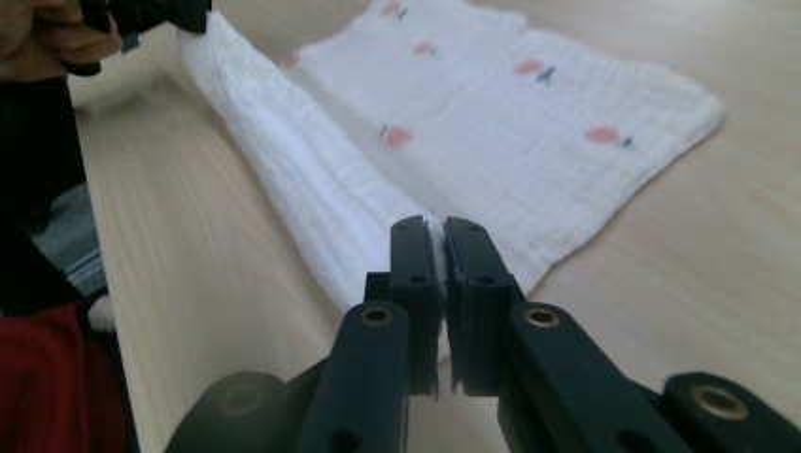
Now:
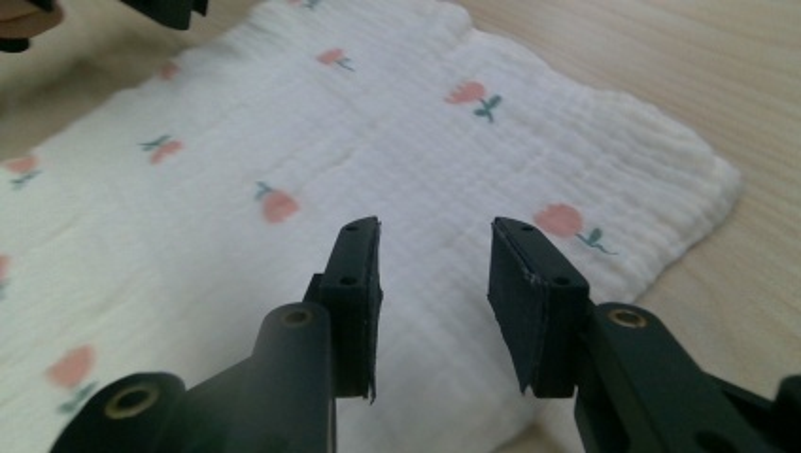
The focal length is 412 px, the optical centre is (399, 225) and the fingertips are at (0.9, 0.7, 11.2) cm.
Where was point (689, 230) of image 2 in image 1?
[691, 135]
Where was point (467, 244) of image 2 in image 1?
[540, 151]
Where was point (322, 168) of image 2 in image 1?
[427, 114]
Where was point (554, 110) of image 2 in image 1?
[594, 74]
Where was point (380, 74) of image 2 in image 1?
[462, 58]
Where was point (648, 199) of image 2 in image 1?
[663, 120]
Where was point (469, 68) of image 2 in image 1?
[528, 53]
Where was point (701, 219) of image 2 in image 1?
[698, 130]
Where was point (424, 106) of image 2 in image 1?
[497, 76]
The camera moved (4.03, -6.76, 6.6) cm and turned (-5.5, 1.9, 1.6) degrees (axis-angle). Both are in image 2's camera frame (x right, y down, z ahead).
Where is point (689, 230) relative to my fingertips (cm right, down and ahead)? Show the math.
Match in image 1: (691, 135)
Lens distortion: small
With the camera's turn undone = (691, 135) rotated by (5.5, -1.9, -1.6) degrees = (675, 87)
Shift in y = 87 - 230 = -143 px
Pixels from centre = 87 - 225 = -138 px
Depth = (focal length * move down - pixels from centre * move ahead) / shift = (412 * (-6.76) - (-138) * 6.6) / (-143) = (-2785.12 - (-910.8)) / (-143) = -1874.32 / (-143) = 13.1 cm
Right of the camera = (x - centre x) * depth / focal length = (689 - 399) * 13.1 / 412 = 9.2 cm
Down from the camera = (y - centre y) * depth / focal length = (230 - 225) * 13.1 / 412 = 0.2 cm
Offset = (right, down, depth) - fingertips = (9.2, 0.2, 13.1) - (0.9, 0.7, 11.2) = (8.3, -0.5, 1.9) cm
If I closed now, would that point be between the fingertips? no
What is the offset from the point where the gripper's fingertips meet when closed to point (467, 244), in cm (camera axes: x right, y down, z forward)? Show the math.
Match in image 1: (540, 151)
Lens distortion: small
With the camera's turn undone = (540, 151) rotated by (5.5, -1.9, -1.6) degrees = (525, 107)
Shift in y = 107 - 244 = -137 px
Pixels from centre = 107 - 225 = -118 px
Depth = (focal length * move down - pixels from centre * move ahead) / shift = (412 * (-6.76) - (-118) * 6.6) / (-137) = (-2785.12 - (-778.8)) / (-137) = -2006.32 / (-137) = 14.6 cm
Right of the camera = (x - centre x) * depth / focal length = (467 - 399) * 14.6 / 412 = 2.4 cm
Down from the camera = (y - centre y) * depth / focal length = (244 - 225) * 14.6 / 412 = 0.7 cm
Offset = (right, down, depth) - fingertips = (2.4, 0.7, 14.6) - (0.9, 0.7, 11.2) = (1.5, 0.0, 3.4) cm
If I closed now, would that point be between the fingertips? no
